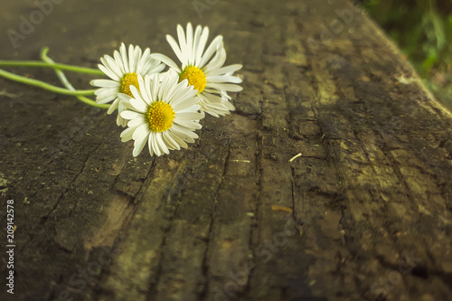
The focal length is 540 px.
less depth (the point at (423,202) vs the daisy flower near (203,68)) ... the point at (423,202)
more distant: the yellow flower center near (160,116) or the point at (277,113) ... the point at (277,113)
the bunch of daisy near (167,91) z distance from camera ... 152 mm
